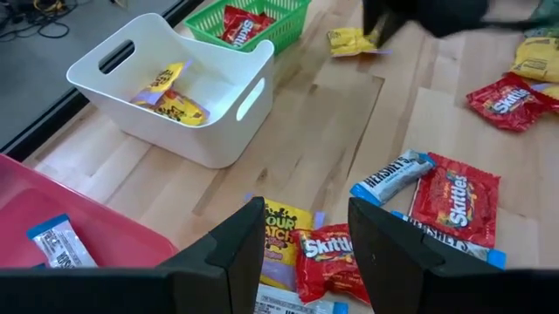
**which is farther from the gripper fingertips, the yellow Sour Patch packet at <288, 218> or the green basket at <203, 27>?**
The green basket.

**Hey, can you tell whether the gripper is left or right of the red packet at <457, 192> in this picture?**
Left.

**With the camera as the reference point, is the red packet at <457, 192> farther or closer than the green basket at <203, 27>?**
Closer.

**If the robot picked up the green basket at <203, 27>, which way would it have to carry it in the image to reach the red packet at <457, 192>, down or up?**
Down.

